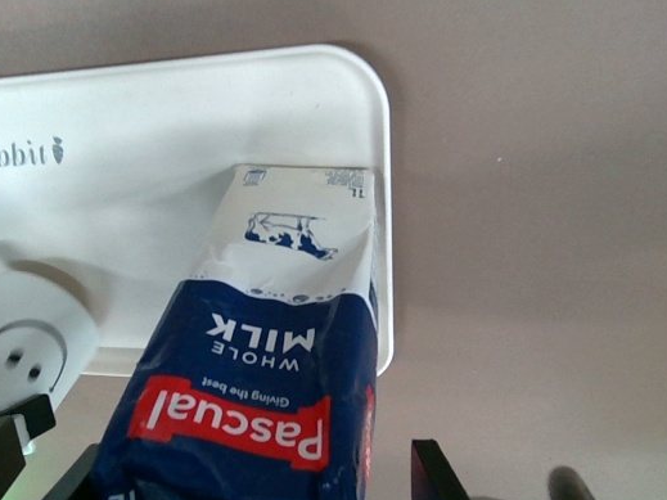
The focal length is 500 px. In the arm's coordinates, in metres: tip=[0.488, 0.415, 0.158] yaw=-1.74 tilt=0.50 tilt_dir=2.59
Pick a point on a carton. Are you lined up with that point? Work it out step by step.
Carton: pixel (270, 345)
Where the gripper would land: (330, 224)
Error right in the picture ≈ -0.001 m
Error up in the picture ≈ 0.031 m (as if seen from straight overhead; perspective puts the point's pixel below the landing spot)
Picture right, in the arm's axes = (cos(yaw), sin(yaw)) = (cos(-1.74), sin(-1.74)) = (-0.168, -0.986)
Picture up, in the arm's axes = (-sin(yaw), cos(yaw)) = (0.986, -0.168)
Move = error right · picture right + error up · picture up = -0.001 · (-0.168, -0.986) + 0.031 · (0.986, -0.168) = (0.031, -0.004) m
Target = tip + move = (0.488, 0.415) + (0.031, -0.004) = (0.519, 0.411) m
Length of the move = √(0.031² + (-0.004)²) = 0.031 m
Lined up (within 0.02 m)? 0.031 ≥ 0.02, so no
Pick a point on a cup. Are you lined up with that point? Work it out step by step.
Cup: pixel (13, 345)
Where the gripper would land: (330, 224)
Error right in the picture ≈ -0.185 m
Error up in the picture ≈ -0.065 m
Picture right, in the arm's axes = (cos(yaw), sin(yaw)) = (cos(-1.74), sin(-1.74)) = (-0.168, -0.986)
Picture up, in the arm's axes = (-sin(yaw), cos(yaw)) = (0.986, -0.168)
Move = error right · picture right + error up · picture up = -0.185 · (-0.168, -0.986) + (-0.065) · (0.986, -0.168) = (-0.033, 0.193) m
Target = tip + move = (0.488, 0.415) + (-0.033, 0.193) = (0.455, 0.608) m
Length of the move = √((-0.033)² + 0.193²) = 0.196 m
Lined up (within 0.02 m)? 0.196 ≥ 0.02, so no
